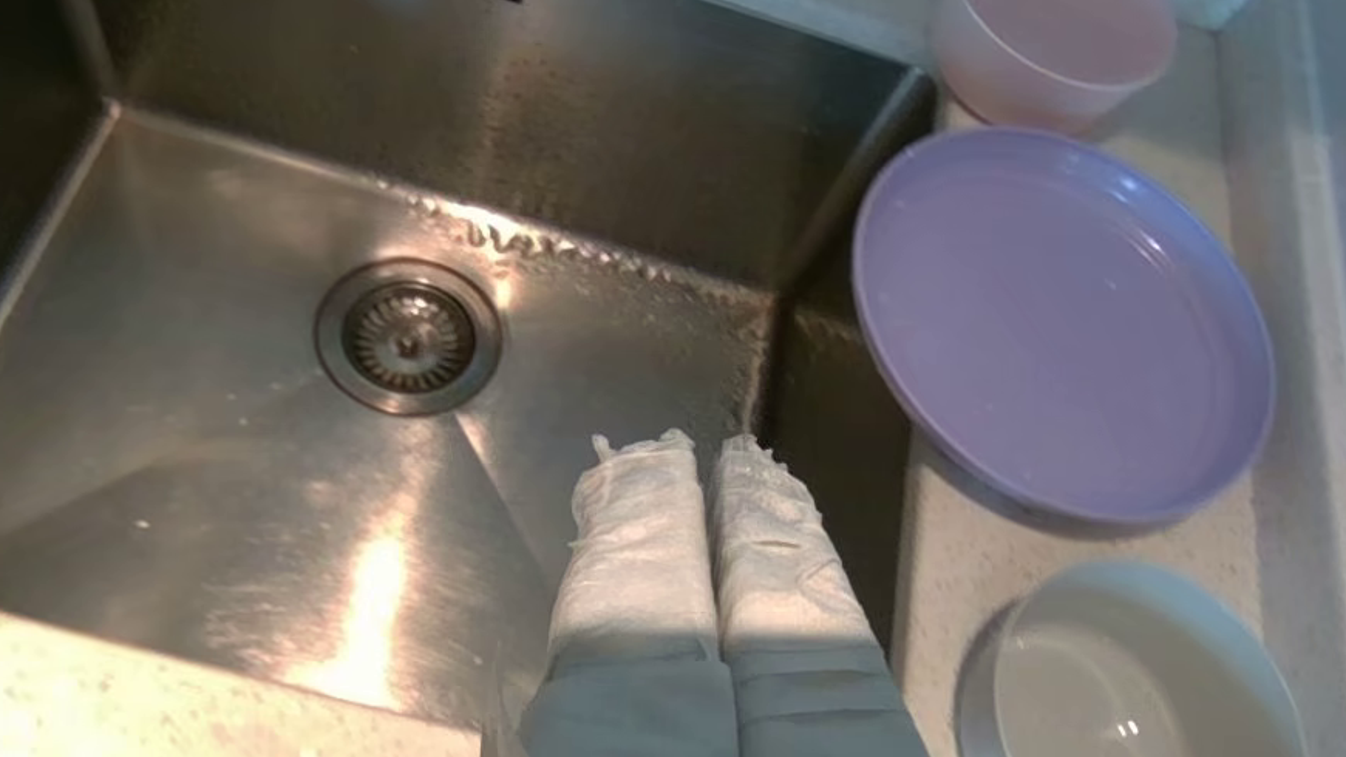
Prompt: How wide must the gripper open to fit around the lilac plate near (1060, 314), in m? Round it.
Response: I'd estimate 0.20 meters.

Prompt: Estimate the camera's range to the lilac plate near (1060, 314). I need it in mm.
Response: 446 millimeters.

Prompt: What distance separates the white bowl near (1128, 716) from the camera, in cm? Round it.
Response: The camera is 39 centimeters from the white bowl near (1128, 716).

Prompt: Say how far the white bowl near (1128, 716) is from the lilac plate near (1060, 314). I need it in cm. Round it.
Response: ~18 centimeters

